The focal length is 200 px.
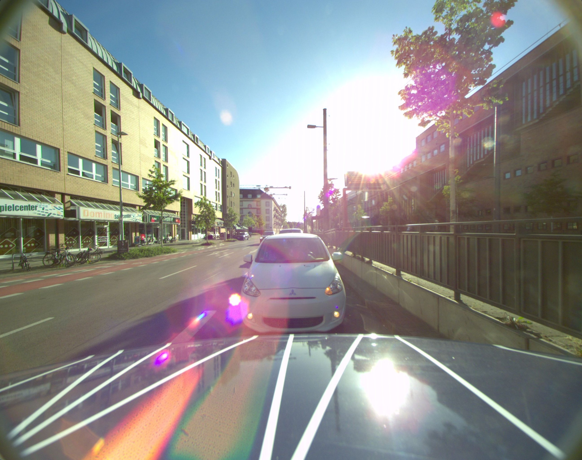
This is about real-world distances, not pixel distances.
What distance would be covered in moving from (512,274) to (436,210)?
5086cm

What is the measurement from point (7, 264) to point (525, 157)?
152 ft

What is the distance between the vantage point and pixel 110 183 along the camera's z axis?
1947 centimetres

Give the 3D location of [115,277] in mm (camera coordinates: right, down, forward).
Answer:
(-7364, 1872, 8503)

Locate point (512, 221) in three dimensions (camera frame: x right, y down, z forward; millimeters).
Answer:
(27096, -1354, 25193)

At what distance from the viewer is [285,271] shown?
11.2ft

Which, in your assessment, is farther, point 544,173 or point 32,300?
point 544,173

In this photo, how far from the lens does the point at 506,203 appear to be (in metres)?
25.9

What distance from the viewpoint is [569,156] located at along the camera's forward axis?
19869 millimetres

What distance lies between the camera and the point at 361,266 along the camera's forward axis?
226 inches

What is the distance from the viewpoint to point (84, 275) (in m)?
9.09

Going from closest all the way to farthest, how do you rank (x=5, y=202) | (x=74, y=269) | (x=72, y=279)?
(x=72, y=279) < (x=74, y=269) < (x=5, y=202)

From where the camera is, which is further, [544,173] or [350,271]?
[544,173]

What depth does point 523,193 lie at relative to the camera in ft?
78.4

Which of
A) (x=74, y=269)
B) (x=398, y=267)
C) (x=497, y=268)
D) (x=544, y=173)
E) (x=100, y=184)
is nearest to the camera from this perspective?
(x=497, y=268)

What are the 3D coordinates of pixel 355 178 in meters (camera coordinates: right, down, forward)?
(2.63, -2.24, 8.48)

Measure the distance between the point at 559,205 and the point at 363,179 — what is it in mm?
24727

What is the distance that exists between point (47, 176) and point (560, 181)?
137 ft

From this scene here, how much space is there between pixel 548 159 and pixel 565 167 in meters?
1.89

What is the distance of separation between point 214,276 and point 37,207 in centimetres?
1536

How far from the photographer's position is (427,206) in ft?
142

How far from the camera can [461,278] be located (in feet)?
7.94

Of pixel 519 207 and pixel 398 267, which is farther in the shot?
pixel 519 207
